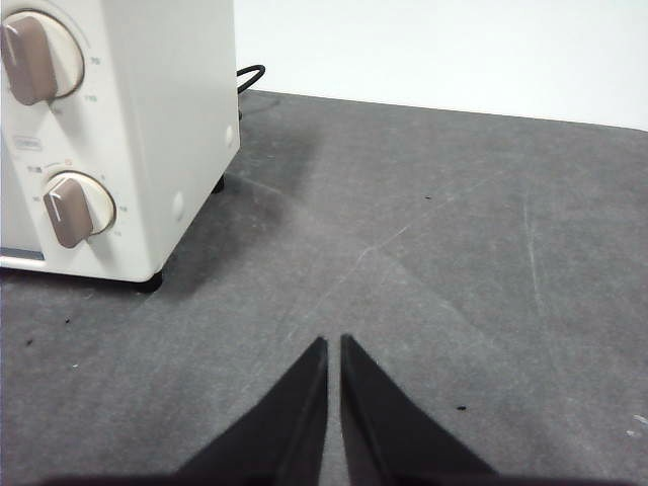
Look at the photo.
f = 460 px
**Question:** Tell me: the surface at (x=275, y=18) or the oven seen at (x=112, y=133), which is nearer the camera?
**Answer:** The closer one is the oven seen at (x=112, y=133).

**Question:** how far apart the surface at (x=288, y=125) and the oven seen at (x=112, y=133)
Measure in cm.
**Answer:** That's roughly 37.4 centimetres.

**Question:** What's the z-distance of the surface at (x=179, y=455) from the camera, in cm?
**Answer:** Close to 21.4 centimetres.

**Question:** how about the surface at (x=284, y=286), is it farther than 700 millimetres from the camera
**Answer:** No.

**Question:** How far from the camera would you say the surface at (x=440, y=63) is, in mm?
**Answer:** About 631 millimetres from the camera.

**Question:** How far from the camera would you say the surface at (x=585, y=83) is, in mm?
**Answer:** About 620 millimetres.

